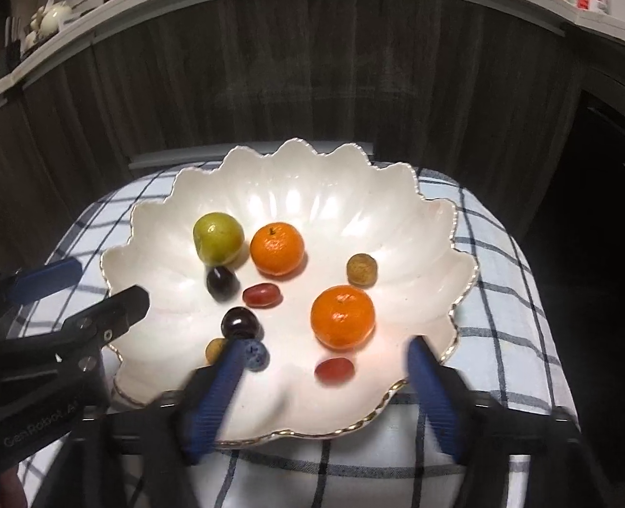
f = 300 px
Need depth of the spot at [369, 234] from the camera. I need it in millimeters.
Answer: 275 millimetres
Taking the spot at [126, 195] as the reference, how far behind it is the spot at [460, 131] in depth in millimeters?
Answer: 108 millimetres
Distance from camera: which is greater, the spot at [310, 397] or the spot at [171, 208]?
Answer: the spot at [171, 208]
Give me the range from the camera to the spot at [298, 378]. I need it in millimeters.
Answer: 193 millimetres
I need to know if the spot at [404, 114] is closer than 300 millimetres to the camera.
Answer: no
